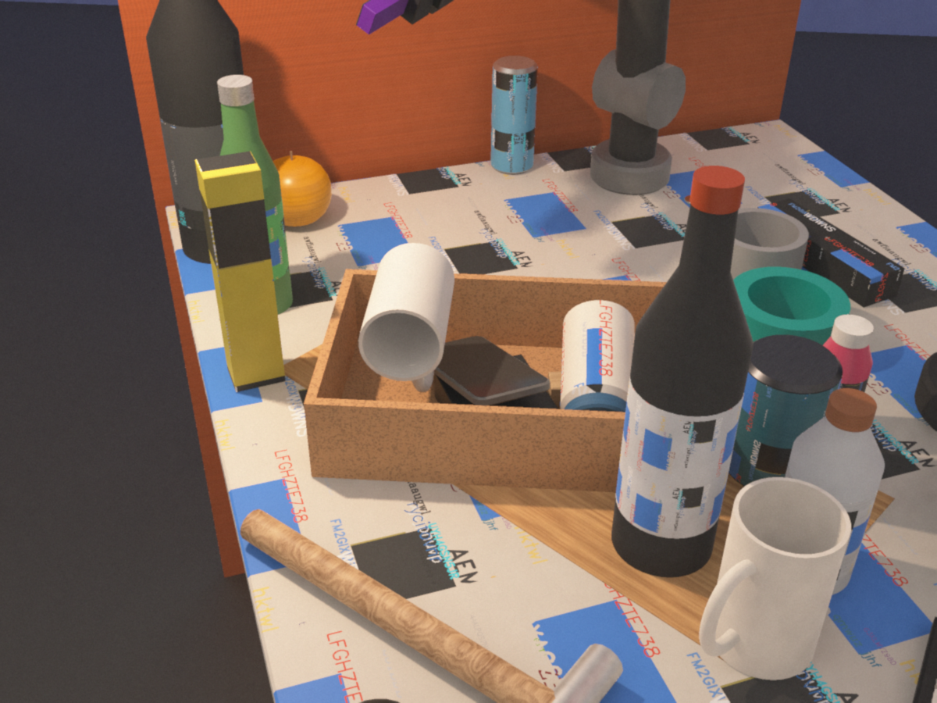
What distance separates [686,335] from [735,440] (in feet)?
0.680

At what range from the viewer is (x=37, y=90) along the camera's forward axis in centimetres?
319.2

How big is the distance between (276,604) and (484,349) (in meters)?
0.301

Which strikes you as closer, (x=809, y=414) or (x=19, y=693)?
(x=809, y=414)

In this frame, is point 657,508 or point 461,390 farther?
point 461,390

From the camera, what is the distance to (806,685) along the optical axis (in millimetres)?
694

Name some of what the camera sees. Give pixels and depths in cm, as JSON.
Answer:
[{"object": "mug", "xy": [774, 579], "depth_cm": 64.5}]

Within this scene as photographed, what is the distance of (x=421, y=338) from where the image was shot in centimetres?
88.3

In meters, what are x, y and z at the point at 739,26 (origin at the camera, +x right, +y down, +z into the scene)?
(0.349, -0.419, 1.367)

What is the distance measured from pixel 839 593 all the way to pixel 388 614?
323 millimetres

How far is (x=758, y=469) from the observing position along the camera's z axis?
2.705 feet

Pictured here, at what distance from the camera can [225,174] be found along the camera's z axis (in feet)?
2.717

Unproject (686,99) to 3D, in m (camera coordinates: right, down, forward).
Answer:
(0.289, -0.334, 1.403)

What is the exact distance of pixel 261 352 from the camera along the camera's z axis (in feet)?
3.054

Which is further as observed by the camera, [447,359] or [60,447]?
[60,447]

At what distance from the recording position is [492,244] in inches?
45.85

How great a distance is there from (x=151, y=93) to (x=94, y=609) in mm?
798

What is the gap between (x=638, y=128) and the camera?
1230mm
